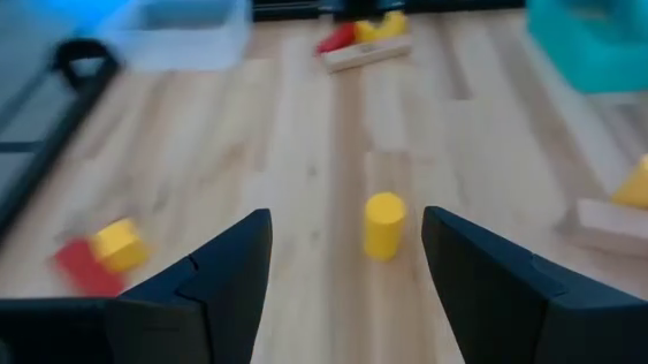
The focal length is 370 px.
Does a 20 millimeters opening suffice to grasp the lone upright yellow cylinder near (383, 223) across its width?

nope

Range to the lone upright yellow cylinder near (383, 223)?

277 millimeters

